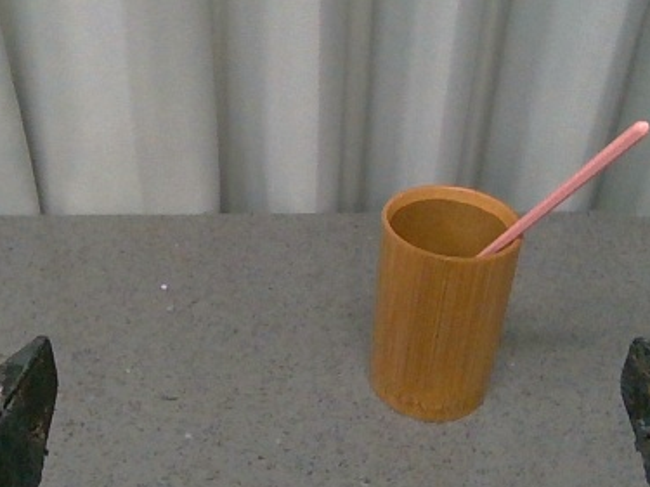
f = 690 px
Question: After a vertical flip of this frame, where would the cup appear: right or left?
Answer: right

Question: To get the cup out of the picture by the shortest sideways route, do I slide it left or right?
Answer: right

